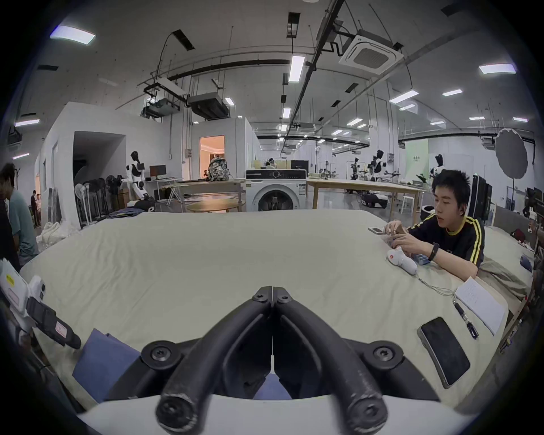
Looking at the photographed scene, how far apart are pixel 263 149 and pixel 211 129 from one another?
2.552m

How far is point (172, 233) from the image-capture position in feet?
2.200

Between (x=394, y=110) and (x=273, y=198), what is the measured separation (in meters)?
7.106

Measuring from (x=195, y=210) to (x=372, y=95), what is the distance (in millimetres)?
7427

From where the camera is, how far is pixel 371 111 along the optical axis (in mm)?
4816

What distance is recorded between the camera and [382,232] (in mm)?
658

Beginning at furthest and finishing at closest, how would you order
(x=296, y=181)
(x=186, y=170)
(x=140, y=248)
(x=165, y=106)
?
(x=186, y=170)
(x=165, y=106)
(x=296, y=181)
(x=140, y=248)

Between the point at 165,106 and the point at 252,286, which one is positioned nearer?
the point at 252,286

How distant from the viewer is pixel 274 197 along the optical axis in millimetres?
1595

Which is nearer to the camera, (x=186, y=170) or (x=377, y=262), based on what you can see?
(x=377, y=262)

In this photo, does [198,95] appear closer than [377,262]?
No

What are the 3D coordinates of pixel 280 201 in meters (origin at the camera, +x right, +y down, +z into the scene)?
(0.082, -0.166, 1.605)

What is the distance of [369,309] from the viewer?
0.878ft

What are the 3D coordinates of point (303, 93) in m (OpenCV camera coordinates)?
(1.064, -4.197, 4.347)

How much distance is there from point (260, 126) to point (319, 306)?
781.7 centimetres

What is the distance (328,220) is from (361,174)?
19.860ft

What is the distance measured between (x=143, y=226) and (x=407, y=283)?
3.933 feet

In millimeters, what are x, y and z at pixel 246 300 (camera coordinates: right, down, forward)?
(-56, 183, 327)

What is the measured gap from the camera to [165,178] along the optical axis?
4.755 m

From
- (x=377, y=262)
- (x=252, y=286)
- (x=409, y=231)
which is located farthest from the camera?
(x=409, y=231)

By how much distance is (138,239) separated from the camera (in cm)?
57.6

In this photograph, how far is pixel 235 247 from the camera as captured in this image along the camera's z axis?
566mm

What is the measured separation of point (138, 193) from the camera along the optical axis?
9.650ft
